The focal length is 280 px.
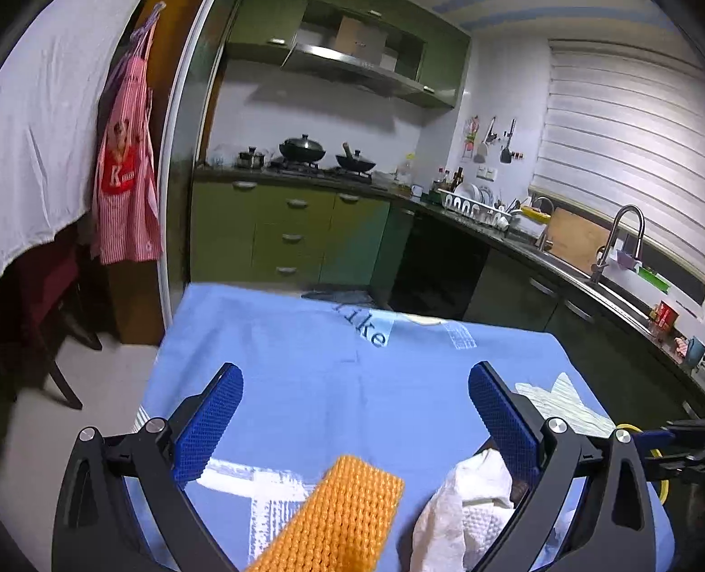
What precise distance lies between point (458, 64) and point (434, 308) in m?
1.950

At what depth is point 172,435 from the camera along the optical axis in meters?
0.061

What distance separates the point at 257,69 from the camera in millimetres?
1470

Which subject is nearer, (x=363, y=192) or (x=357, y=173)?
(x=363, y=192)

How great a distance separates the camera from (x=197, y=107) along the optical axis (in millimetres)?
1092

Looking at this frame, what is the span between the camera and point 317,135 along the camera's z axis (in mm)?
1884

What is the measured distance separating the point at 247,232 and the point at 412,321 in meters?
1.404

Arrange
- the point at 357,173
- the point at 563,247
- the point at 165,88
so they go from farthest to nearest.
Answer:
the point at 357,173 > the point at 563,247 > the point at 165,88

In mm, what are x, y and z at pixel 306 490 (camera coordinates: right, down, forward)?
(-35, 152, 165)

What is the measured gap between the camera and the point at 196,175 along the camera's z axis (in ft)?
4.183

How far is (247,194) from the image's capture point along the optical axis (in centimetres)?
144.2

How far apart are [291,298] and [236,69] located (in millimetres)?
2027

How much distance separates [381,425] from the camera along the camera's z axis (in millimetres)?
239

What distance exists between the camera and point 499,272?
3.480 ft

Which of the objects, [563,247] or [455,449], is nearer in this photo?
[455,449]

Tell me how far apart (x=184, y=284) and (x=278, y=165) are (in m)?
0.990

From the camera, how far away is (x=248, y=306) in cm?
33.9

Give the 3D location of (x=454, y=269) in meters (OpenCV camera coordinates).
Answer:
(0.500, -0.085, 1.311)

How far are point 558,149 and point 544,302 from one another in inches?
44.25

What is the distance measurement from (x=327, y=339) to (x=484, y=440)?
216 mm

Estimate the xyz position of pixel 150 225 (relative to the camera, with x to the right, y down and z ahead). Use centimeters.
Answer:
(-73.1, -22.3, 80.1)

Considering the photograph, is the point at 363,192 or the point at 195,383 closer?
the point at 195,383

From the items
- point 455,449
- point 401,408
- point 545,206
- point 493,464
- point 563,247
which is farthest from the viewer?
point 545,206
